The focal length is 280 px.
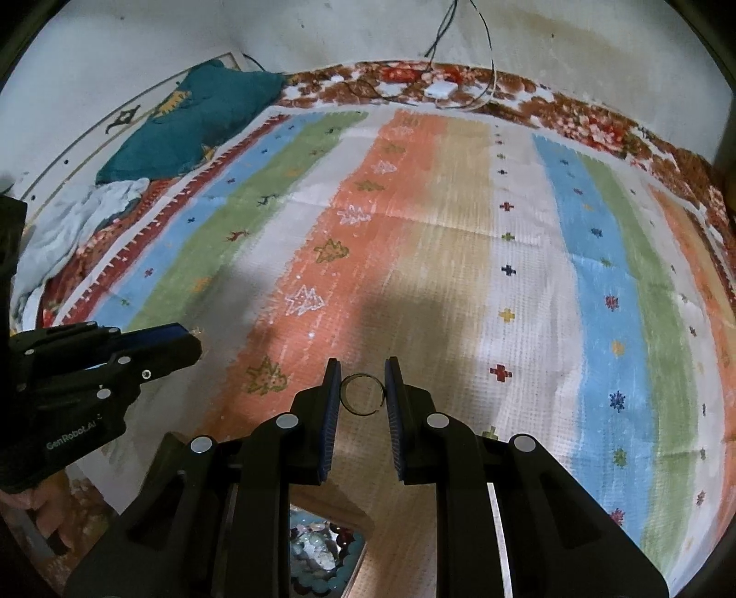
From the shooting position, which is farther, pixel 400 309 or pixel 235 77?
pixel 235 77

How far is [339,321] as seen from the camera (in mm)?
257

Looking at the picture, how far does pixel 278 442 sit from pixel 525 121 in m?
0.790

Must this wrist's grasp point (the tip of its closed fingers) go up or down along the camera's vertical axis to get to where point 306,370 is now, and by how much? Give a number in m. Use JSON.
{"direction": "down", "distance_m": 0.022}

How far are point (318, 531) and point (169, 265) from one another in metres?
0.372

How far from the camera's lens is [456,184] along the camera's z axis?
0.371 m

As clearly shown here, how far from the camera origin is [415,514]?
155mm

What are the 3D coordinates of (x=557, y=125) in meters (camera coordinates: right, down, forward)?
(0.501, -0.461, 0.507)

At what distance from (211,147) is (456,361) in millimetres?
685

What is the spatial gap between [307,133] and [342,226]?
352mm

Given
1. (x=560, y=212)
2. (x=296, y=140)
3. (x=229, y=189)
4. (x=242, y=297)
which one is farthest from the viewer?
(x=296, y=140)

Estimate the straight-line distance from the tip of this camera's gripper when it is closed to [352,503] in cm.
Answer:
11.6

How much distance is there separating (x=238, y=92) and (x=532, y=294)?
92.8cm

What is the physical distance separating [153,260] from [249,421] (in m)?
0.312

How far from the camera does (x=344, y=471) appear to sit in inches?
7.14

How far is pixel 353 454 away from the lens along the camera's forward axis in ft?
0.619

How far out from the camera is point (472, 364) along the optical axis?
22.2 cm

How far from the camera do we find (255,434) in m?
0.071

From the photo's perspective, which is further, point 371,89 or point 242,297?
point 371,89

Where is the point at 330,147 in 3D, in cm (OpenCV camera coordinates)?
(-6.7, -28.5, 46.9)

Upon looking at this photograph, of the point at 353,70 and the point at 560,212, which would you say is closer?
the point at 560,212

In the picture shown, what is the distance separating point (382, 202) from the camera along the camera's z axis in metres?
0.356

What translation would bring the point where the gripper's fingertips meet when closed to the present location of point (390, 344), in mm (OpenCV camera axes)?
(19, 0, 110)

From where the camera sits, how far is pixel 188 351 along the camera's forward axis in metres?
0.130

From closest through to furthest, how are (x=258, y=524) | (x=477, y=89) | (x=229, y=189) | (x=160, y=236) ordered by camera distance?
(x=258, y=524)
(x=160, y=236)
(x=229, y=189)
(x=477, y=89)

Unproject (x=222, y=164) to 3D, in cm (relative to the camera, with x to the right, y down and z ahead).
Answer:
(-31.2, -29.6, 50.3)

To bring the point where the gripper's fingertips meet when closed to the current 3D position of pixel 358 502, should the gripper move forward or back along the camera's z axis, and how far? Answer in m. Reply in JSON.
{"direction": "forward", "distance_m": 0.038}
